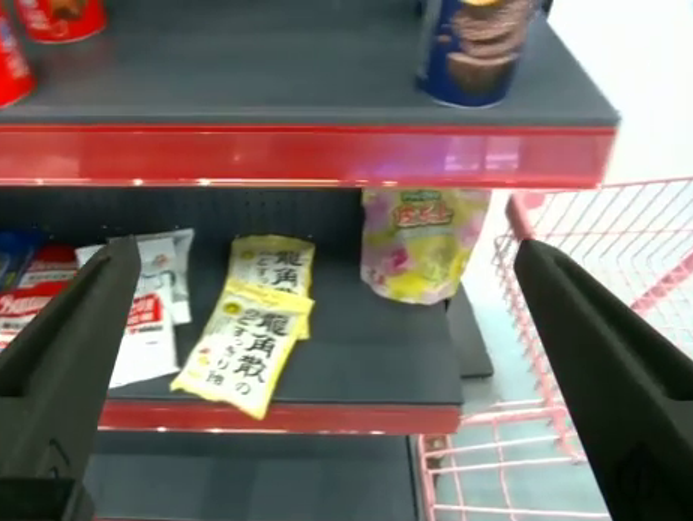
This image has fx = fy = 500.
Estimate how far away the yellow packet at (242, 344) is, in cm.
71.5
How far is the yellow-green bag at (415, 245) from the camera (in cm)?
69.0
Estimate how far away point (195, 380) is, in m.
0.64
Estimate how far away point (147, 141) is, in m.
0.33
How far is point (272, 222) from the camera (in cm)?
80.2
